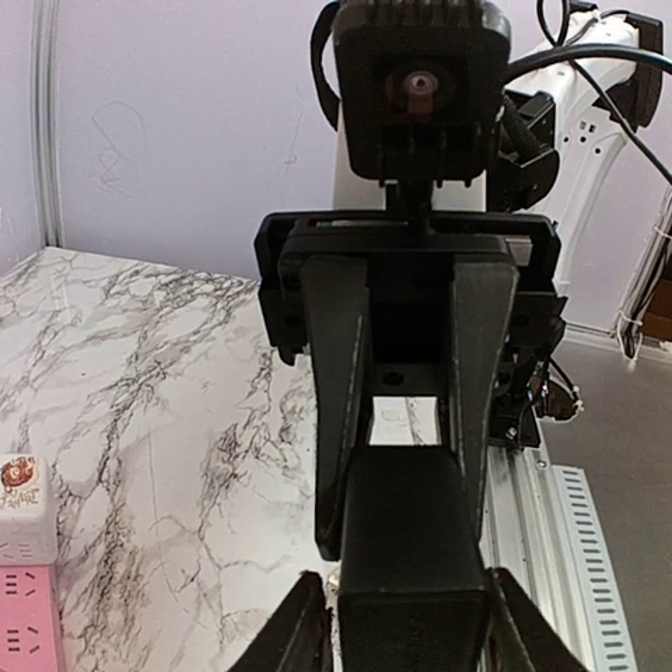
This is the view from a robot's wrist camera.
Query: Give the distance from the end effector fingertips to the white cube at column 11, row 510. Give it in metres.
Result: about 0.267 meters
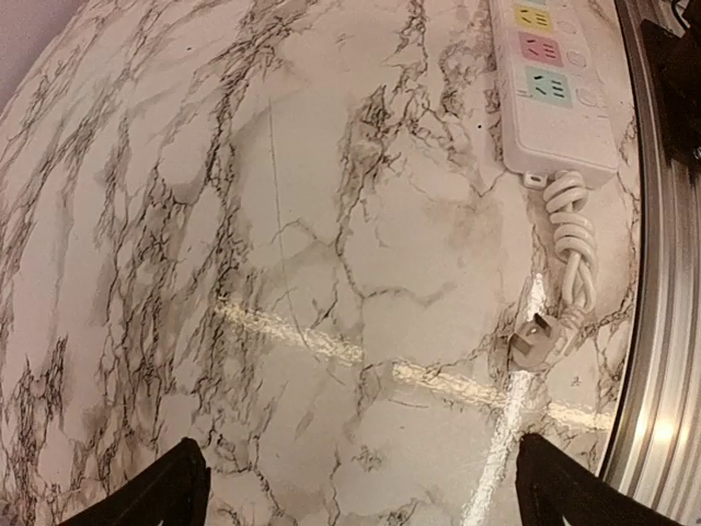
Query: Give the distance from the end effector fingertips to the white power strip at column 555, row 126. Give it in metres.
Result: about 0.223 meters
